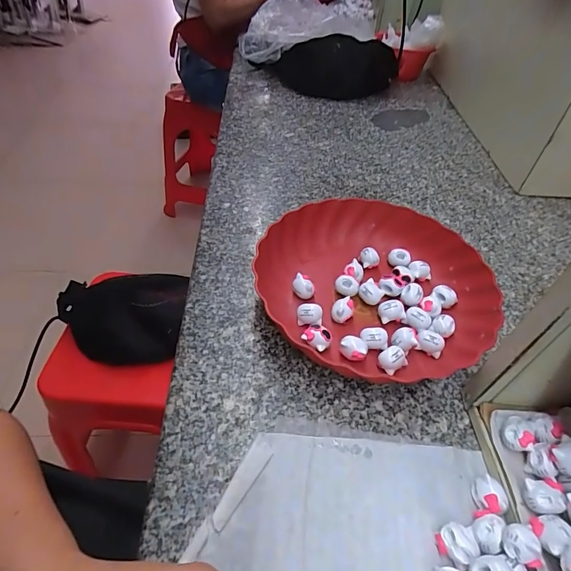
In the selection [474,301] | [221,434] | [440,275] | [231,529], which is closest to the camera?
[231,529]

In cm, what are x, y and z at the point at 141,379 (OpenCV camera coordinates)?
(-23.4, 15.3, 61.1)

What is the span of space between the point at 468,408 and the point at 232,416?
8.08 inches

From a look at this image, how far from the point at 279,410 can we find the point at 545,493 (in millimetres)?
199

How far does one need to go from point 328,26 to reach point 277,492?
91.9cm

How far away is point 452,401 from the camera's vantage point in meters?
0.342

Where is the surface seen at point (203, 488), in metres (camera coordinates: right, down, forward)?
(-0.061, 0.150, 0.278)

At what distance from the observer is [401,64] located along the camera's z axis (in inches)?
36.04

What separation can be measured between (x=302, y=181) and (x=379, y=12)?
35.54 inches

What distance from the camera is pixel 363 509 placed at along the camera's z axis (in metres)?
0.272

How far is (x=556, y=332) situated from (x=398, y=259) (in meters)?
0.219

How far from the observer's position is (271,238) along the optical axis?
1.341 ft

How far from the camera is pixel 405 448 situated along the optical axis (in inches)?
11.76

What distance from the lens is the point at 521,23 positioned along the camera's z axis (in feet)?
2.350

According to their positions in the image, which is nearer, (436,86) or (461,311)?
(461,311)

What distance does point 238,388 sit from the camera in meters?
0.334

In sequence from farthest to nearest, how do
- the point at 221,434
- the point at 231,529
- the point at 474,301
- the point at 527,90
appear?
the point at 527,90 > the point at 474,301 > the point at 221,434 > the point at 231,529

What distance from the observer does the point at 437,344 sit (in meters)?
0.358

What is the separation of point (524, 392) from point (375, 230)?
24.7 cm

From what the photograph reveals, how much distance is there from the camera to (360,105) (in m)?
0.835

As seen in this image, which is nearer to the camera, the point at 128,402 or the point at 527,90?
the point at 128,402

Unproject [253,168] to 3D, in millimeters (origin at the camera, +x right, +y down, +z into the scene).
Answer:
(-51, -190, 607)

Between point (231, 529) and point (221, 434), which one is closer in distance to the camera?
point (231, 529)
